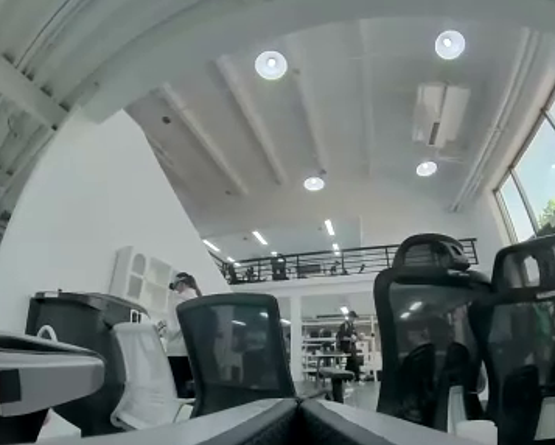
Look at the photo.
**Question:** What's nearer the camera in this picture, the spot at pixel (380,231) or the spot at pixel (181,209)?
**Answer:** spot at pixel (181,209)

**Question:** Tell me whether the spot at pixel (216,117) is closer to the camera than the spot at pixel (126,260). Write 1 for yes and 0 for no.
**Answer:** 0

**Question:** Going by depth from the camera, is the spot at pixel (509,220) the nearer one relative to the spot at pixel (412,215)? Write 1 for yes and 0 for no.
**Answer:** 1

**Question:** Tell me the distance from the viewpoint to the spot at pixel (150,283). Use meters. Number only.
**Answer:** 2.71

